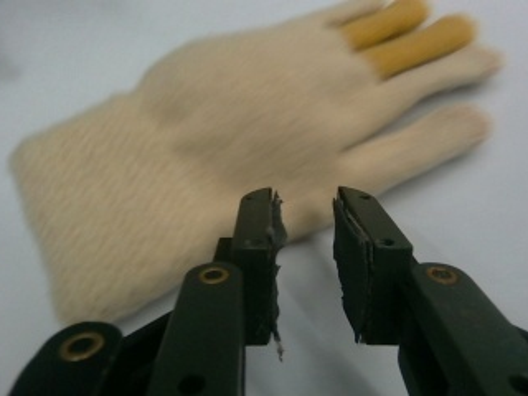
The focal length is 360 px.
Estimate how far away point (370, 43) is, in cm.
16.5
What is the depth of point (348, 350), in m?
0.111
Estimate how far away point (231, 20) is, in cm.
19.7
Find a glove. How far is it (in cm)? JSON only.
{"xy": [256, 111], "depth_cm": 14.0}
